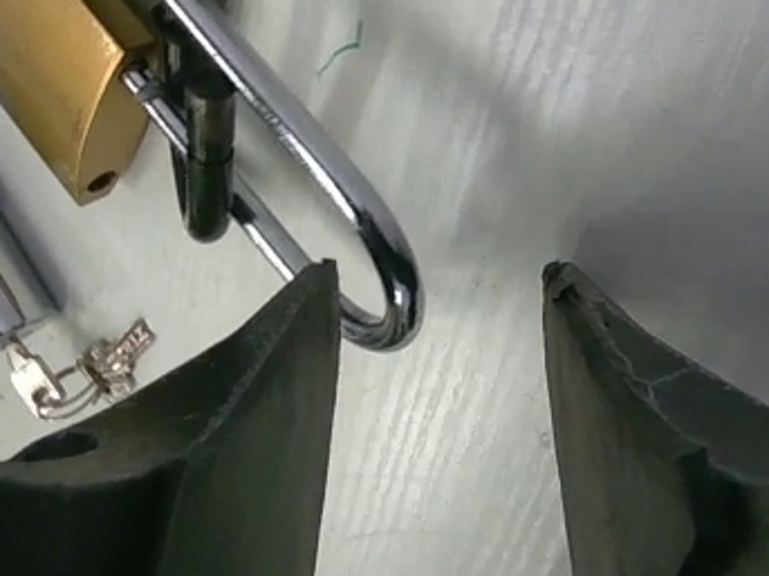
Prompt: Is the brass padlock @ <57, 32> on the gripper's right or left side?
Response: left

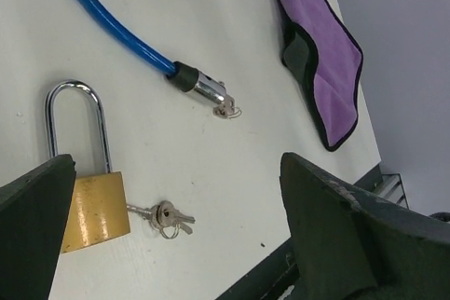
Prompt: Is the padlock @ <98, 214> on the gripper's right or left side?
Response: left

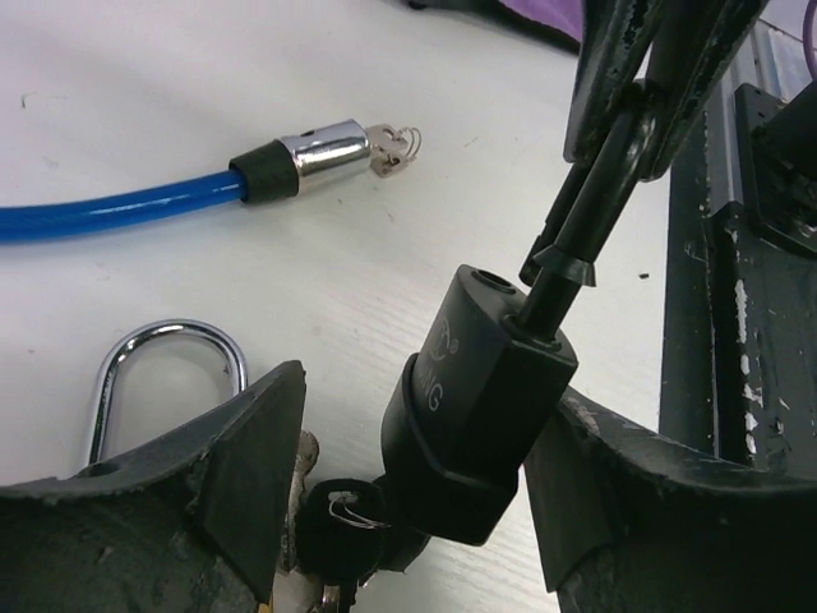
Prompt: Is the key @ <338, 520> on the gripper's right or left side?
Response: left

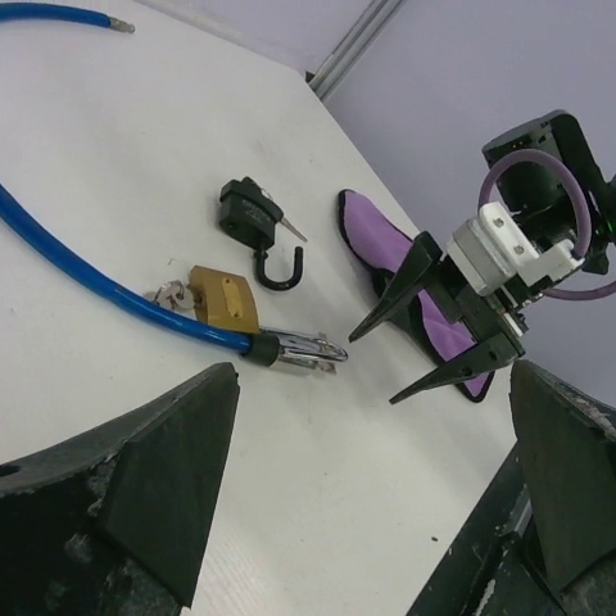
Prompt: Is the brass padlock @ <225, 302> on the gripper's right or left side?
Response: left

